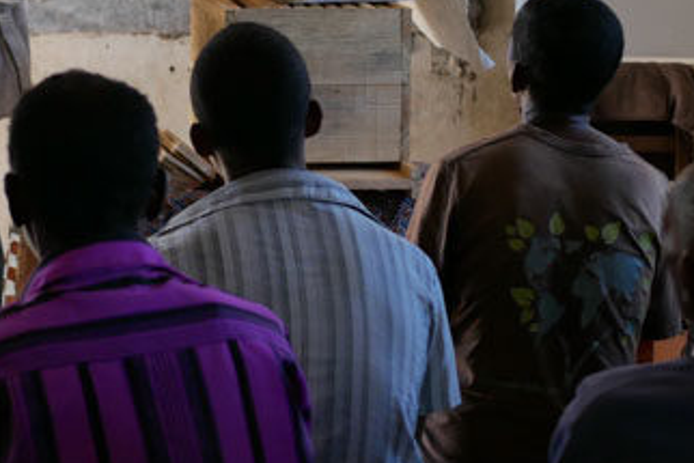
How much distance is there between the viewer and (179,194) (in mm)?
3250

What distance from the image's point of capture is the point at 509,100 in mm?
4959

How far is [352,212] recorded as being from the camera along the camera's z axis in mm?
2049

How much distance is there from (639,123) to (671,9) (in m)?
0.46

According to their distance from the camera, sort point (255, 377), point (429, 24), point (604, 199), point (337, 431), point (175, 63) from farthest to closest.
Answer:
point (175, 63)
point (429, 24)
point (604, 199)
point (337, 431)
point (255, 377)

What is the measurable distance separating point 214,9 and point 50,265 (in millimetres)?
1842

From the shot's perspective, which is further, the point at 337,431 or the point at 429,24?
the point at 429,24

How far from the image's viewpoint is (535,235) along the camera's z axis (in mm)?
2488

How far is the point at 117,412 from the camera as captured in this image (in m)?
1.48

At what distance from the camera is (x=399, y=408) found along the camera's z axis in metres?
2.01

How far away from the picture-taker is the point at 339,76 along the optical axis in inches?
129

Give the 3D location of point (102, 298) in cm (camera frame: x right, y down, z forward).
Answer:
(-22, 6, 151)

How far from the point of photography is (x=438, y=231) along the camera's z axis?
2549mm

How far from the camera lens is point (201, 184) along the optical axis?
3280 mm

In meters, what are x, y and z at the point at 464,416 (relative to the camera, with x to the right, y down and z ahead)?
(0.17, 0.27, 2.52)

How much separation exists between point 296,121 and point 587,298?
60cm

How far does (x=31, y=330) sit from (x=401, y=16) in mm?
1947

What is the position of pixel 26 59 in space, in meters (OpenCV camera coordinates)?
(-0.68, -0.37, 3.60)

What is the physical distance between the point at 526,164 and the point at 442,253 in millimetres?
178

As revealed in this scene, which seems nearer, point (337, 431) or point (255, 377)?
point (255, 377)

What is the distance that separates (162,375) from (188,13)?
134 inches

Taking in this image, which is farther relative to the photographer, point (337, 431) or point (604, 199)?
point (604, 199)

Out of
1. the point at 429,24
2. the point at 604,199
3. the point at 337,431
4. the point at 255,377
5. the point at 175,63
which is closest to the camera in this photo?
the point at 255,377
